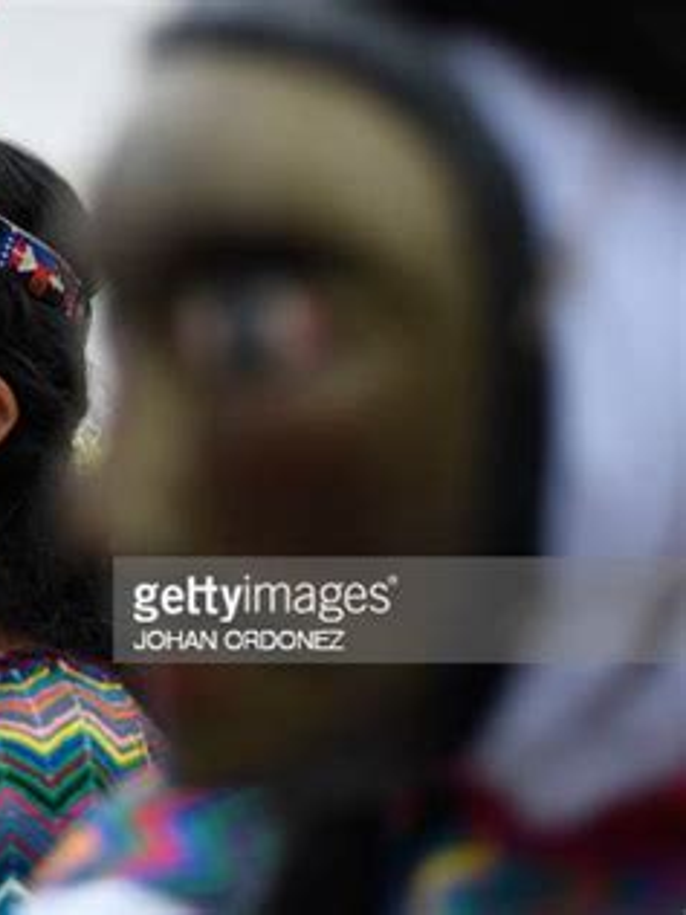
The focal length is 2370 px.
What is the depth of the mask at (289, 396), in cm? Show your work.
Edges: (304, 0), (328, 788)
True span: about 33.0 cm
Span in the image = sqrt((328 - 304)^2 + (788 - 0)^2) = 788 px
Distance = focal length * true span / span in the image = 2370 * 33.0 / 788 = 99.3 cm
